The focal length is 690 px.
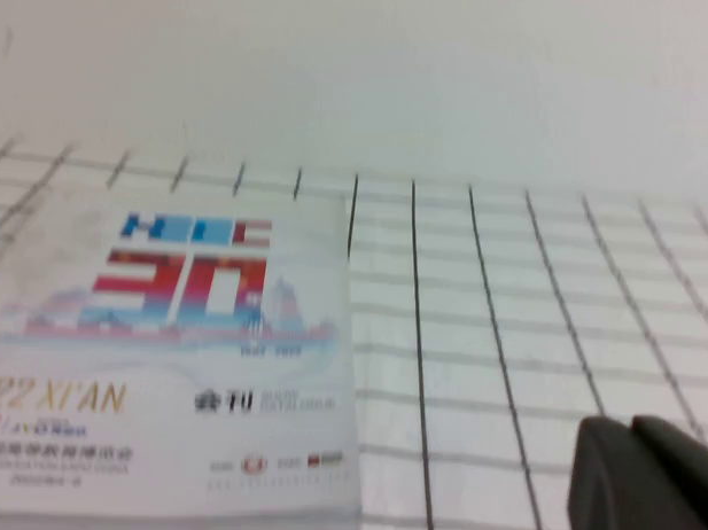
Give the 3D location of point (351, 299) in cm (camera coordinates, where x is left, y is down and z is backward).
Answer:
(0.1, 2.2, -43.4)

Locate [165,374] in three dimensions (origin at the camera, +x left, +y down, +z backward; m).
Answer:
(0.093, 0.054, -0.345)

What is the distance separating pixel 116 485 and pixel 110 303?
4.74 inches

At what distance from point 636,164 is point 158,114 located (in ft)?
1.29

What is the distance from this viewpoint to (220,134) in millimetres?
574

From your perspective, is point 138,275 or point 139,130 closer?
point 138,275

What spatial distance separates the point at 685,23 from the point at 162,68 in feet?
1.27

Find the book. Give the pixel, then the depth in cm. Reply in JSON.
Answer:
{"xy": [169, 358], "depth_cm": 35.4}

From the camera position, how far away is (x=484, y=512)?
32.8cm

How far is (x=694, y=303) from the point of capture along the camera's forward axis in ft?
1.63

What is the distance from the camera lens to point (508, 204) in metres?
0.57

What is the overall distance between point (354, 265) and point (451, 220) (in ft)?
0.36

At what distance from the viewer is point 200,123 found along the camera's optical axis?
0.57 meters

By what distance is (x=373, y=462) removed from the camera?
339 mm

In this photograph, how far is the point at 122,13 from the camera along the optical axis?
1.708ft

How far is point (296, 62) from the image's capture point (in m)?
0.54
